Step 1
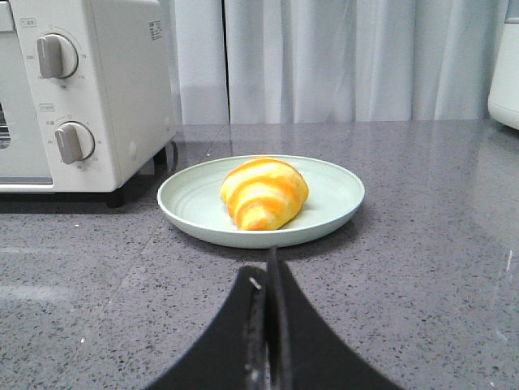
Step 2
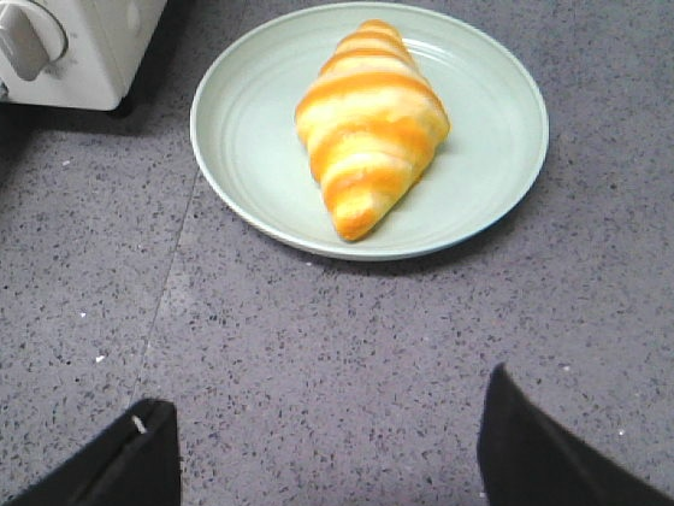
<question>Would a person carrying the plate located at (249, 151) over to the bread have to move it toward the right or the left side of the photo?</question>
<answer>right</answer>
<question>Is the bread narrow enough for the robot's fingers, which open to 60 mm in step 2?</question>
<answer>no</answer>
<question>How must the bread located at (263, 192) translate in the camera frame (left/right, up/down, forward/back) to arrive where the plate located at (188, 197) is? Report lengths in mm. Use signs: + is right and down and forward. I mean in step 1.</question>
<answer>[-78, 6, 76]</answer>
